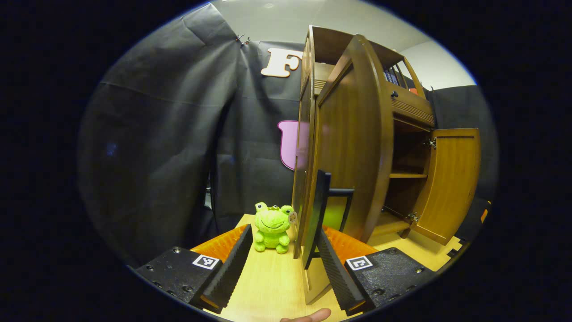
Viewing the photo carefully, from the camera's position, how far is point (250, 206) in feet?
2.345

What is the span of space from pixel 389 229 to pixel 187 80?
1.025 m

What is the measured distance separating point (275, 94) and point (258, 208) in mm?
660

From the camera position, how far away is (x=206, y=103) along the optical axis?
1.495 feet

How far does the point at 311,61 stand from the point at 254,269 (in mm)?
772

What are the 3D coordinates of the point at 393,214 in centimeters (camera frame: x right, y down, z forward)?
(55.5, 30.3, 53.9)

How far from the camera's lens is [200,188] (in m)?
0.496

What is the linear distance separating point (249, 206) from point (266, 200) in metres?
0.104

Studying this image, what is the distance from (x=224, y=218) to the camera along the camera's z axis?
64.2 centimetres

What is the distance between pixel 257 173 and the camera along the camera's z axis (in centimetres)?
71.3

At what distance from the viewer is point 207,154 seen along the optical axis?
1.653ft

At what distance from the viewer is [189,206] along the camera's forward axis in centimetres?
42.0

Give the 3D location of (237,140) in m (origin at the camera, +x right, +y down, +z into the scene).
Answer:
(-0.239, -0.125, 0.671)

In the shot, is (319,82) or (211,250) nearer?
(211,250)

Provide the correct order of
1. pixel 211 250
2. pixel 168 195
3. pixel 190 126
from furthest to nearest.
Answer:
pixel 190 126 → pixel 168 195 → pixel 211 250

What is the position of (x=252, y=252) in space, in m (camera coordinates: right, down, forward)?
(-0.117, 0.359, 0.404)

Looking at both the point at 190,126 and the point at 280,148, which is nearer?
the point at 190,126

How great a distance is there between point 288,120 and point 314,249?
2.269ft

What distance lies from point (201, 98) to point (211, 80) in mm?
116

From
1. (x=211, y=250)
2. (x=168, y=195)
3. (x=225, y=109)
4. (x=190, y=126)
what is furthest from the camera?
(x=225, y=109)

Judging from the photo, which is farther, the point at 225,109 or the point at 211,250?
the point at 225,109

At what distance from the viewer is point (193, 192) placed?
444 millimetres

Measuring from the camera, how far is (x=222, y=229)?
0.633 meters
